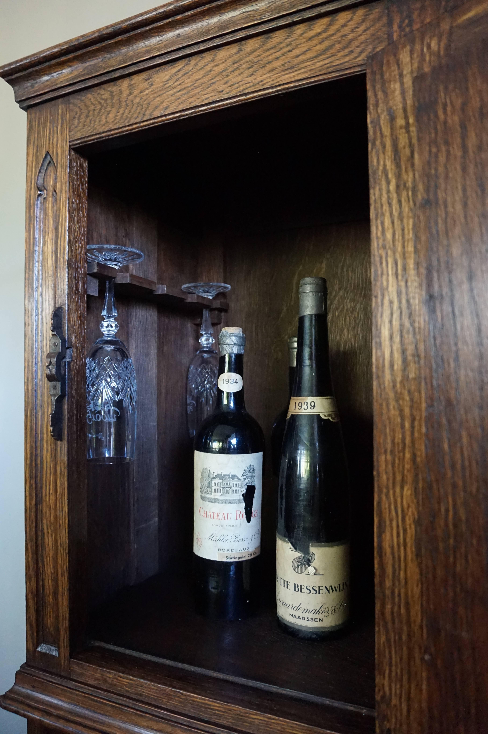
measured depth of the hanging crystal wine glass at (110,373) (millimeters): 568
max dimension of the hanging crystal wine glass at (110,373) (millimeters): 210
length (the wine glass foot at (113,255)) (millimeters): 55
range the wine glass foot at (113,255) to the wine bottle label at (227,506) (millimeters): 262
estimated depth of the wine glass foot at (113,255) (millimeters): 565
